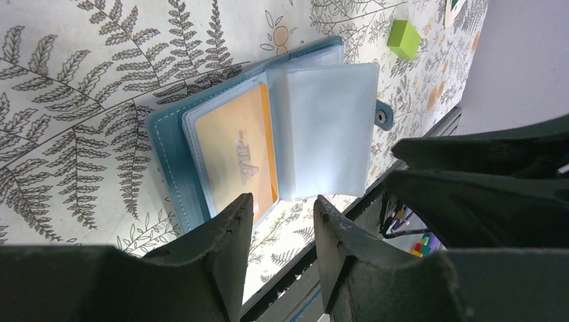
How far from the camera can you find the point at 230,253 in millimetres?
89

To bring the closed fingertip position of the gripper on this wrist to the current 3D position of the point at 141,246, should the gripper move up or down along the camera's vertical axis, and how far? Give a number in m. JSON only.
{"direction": "down", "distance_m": 0.023}

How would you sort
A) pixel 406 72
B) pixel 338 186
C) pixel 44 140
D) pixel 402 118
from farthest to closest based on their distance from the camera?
pixel 402 118, pixel 406 72, pixel 338 186, pixel 44 140

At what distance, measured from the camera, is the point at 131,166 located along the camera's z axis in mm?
128

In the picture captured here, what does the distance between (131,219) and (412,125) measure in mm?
399

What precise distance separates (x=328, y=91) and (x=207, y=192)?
9.1 cm

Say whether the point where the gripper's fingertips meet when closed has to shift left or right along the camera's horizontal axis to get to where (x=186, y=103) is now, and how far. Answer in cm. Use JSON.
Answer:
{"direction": "left", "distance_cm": 4.0}

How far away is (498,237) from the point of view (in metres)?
0.150

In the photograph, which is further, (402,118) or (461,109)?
(461,109)

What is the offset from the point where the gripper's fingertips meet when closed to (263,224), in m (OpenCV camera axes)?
(-0.015, 0.027, 0.071)

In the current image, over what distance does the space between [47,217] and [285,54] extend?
14.3 cm

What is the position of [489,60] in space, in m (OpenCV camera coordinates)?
(0.423, -0.215, 0.593)

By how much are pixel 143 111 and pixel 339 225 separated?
0.094 m

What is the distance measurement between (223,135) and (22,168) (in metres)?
0.076

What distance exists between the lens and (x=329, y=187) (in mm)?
211

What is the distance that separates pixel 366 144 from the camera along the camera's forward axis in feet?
0.644

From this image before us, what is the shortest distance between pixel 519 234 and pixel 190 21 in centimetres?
19.2

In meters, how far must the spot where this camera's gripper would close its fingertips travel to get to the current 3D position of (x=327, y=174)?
0.065

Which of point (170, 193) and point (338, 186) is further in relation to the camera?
point (338, 186)

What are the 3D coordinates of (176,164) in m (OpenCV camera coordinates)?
(-0.049, 0.000, 0.129)

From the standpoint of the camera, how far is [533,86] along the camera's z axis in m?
0.569

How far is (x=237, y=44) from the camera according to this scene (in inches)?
5.85

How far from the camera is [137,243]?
14.3cm

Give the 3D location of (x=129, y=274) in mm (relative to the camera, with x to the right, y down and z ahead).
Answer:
(-21, 15, 39)

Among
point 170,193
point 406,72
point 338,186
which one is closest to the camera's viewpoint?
point 170,193

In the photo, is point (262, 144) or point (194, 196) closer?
point (194, 196)

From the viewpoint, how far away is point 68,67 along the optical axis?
99 millimetres
